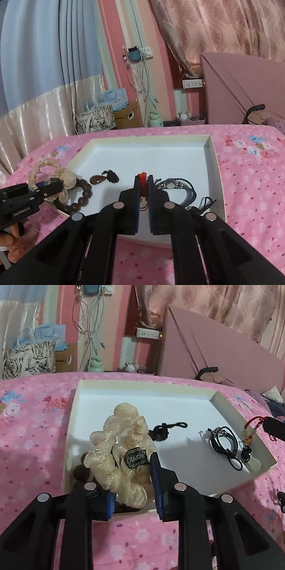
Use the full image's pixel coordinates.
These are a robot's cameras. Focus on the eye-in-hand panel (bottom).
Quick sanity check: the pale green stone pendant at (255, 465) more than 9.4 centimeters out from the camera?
Yes

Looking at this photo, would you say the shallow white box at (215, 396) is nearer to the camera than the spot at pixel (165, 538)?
No

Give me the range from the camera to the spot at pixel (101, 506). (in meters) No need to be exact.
I'd estimate 0.07 meters.

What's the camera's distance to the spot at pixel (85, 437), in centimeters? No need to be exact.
It's 21 centimeters away.

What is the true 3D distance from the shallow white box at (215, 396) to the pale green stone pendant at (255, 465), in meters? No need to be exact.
Somewhere around 0.21 meters.

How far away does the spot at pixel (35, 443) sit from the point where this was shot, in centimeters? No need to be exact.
Depth: 18 centimeters.

